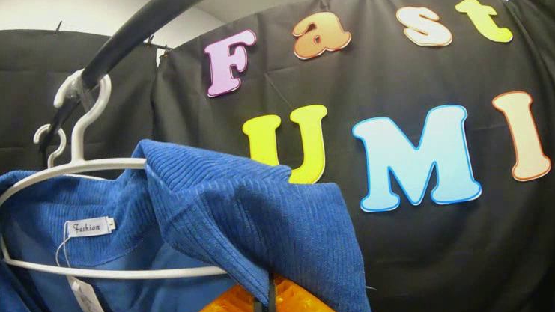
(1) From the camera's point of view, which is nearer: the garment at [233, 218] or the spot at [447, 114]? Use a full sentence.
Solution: Between the garment at [233, 218] and the spot at [447, 114], the lens is nearest to the garment at [233, 218].
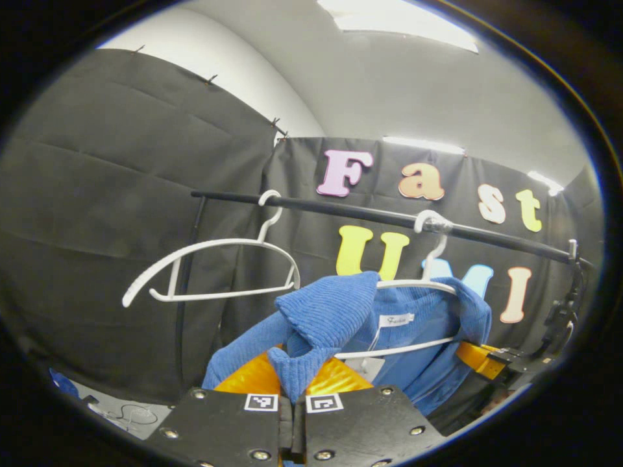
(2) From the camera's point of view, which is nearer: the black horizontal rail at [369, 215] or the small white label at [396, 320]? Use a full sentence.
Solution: Between the black horizontal rail at [369, 215] and the small white label at [396, 320], the lens is nearest to the small white label.
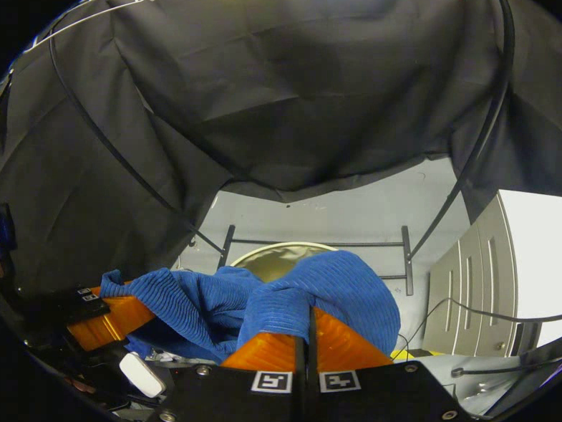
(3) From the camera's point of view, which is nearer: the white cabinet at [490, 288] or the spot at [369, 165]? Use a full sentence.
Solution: Between the white cabinet at [490, 288] and the spot at [369, 165], the lens is nearest to the white cabinet at [490, 288].
